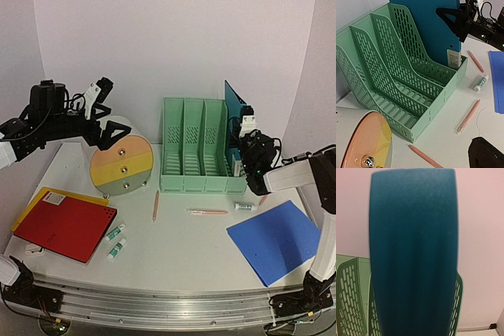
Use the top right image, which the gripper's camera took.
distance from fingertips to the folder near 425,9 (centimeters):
42.1
